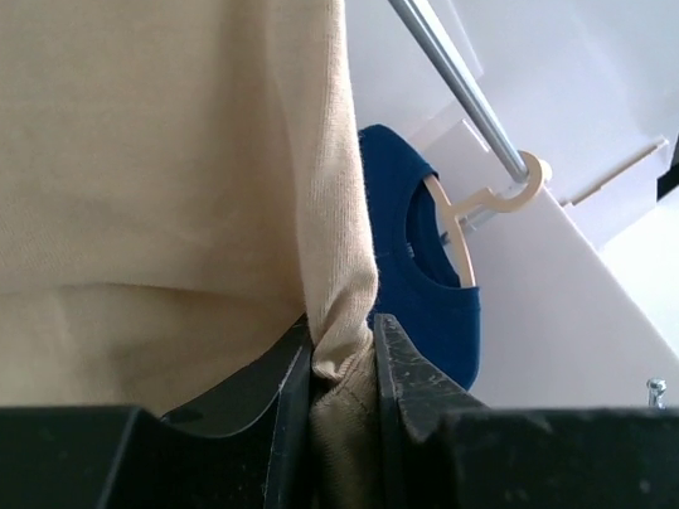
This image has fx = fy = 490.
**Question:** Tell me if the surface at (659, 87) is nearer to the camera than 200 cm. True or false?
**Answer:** True.

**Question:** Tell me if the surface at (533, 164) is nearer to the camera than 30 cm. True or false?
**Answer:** False.

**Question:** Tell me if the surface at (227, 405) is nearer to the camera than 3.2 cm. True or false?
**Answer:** False.

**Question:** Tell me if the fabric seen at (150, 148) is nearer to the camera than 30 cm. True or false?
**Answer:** True.

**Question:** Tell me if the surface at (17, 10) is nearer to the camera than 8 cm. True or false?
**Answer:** False.

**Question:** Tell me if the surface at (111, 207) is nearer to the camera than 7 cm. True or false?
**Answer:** False.

